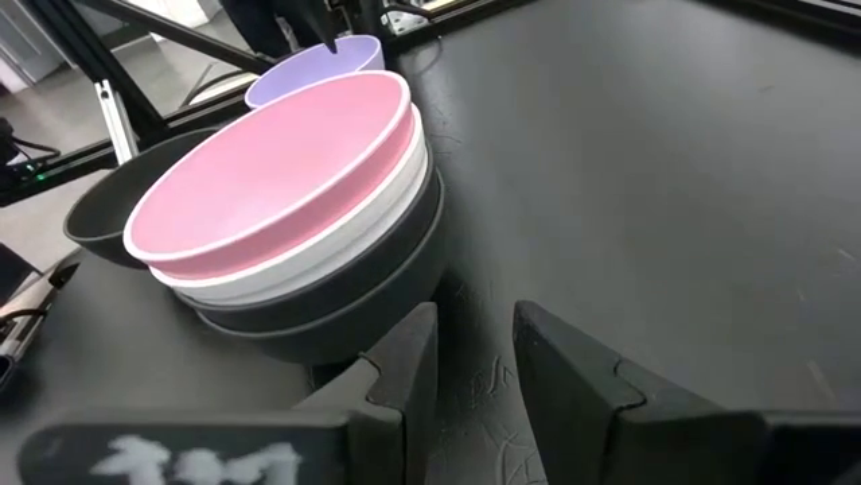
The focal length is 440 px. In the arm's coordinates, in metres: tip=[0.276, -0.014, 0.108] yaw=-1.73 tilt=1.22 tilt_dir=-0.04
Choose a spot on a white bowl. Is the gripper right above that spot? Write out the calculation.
White bowl: pixel (297, 268)
Where the gripper would land: below the image
Error right in the image ~ -0.070 m
Error up in the image ~ 0.049 m
Image right, in the arm's axes = (cos(yaw), sin(yaw)) = (cos(-1.73), sin(-1.73)) = (-0.159, -0.987)
Image up, in the arm's axes = (-sin(yaw), cos(yaw)) = (0.987, -0.159)
Move = error right * image right + error up * image up = -0.070 * (-0.159, -0.987) + 0.049 * (0.987, -0.159) = (0.059, 0.061) m
New position = tip + move = (0.276, -0.014) + (0.059, 0.061) = (0.335, 0.047) m
Distance to move = sqrt(0.059**2 + 0.061**2) = 0.085 m
Lined up (within 0.02 m)? 0.085 >= 0.02, so no
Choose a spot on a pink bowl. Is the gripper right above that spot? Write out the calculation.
Pink bowl: pixel (271, 181)
Where the gripper would land: below the image
Error right in the image ~ -0.128 m
Error up in the image ~ 0.162 m
Image right, in the arm's axes = (cos(yaw), sin(yaw)) = (cos(-1.73), sin(-1.73)) = (-0.159, -0.987)
Image up, in the arm's axes = (-sin(yaw), cos(yaw)) = (0.987, -0.159)
Move = error right * image right + error up * image up = -0.128 * (-0.159, -0.987) + 0.162 * (0.987, -0.159) = (0.180, 0.101) m
New position = tip + move = (0.276, -0.014) + (0.180, 0.101) = (0.456, 0.087) m
Distance to move = sqrt(0.180**2 + 0.101**2) = 0.206 m
Lined up (within 0.02 m)? 0.206 >= 0.02, so no
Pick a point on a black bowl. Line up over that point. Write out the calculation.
Black bowl: pixel (97, 217)
Where the gripper would land: below the image
Error right in the image ~ -0.329 m
Error up in the image ~ 0.221 m
Image right, in the arm's axes = (cos(yaw), sin(yaw)) = (cos(-1.73), sin(-1.73)) = (-0.159, -0.987)
Image up, in the arm's axes = (-sin(yaw), cos(yaw)) = (0.987, -0.159)
Move = error right * image right + error up * image up = -0.329 * (-0.159, -0.987) + 0.221 * (0.987, -0.159) = (0.270, 0.290) m
New position = tip + move = (0.276, -0.014) + (0.270, 0.290) = (0.546, 0.276) m
Distance to move = sqrt(0.270**2 + 0.290**2) = 0.396 m
Lined up before the move (within 0.02 m)? 0.396 >= 0.02, so no
